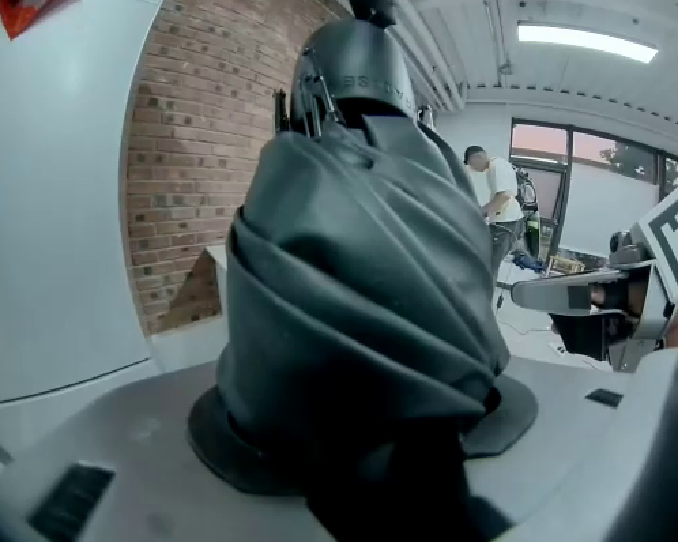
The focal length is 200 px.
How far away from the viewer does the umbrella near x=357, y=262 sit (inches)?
~2.9 in
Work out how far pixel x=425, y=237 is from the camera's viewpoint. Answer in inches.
~3.0 in
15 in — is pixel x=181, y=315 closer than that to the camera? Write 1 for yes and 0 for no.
0
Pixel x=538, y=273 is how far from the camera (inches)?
~84.9 in
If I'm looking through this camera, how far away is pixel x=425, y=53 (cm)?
~124.0 cm
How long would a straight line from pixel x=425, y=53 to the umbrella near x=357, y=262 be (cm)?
~252.7 cm
